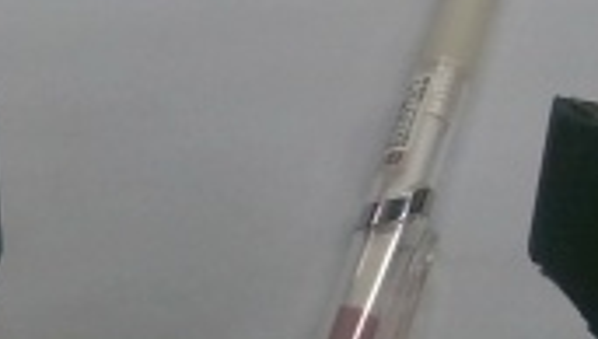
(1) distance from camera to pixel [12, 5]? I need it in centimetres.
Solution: 16.8 cm
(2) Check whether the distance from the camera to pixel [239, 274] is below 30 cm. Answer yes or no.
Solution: yes
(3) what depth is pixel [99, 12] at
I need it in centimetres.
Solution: 17.0 cm
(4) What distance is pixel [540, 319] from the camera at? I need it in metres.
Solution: 0.146 m
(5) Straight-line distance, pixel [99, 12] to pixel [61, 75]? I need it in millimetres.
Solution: 20 mm
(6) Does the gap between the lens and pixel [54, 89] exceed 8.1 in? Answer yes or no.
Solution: no
